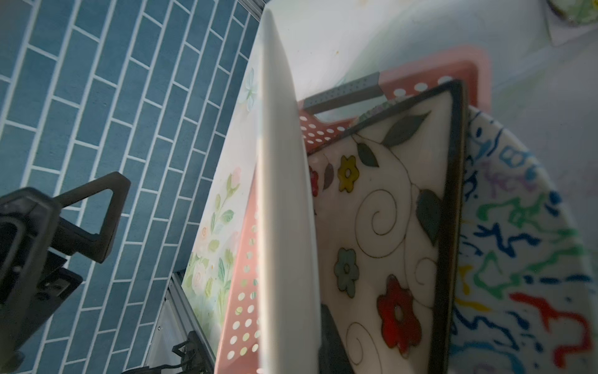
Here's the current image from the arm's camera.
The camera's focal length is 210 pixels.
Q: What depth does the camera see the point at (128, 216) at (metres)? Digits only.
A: 0.492
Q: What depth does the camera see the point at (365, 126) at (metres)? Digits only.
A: 0.168
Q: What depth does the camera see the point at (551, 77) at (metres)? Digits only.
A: 0.155
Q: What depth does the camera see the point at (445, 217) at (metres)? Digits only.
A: 0.107
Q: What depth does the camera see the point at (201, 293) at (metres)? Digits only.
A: 0.457
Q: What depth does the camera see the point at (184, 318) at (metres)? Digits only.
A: 0.480
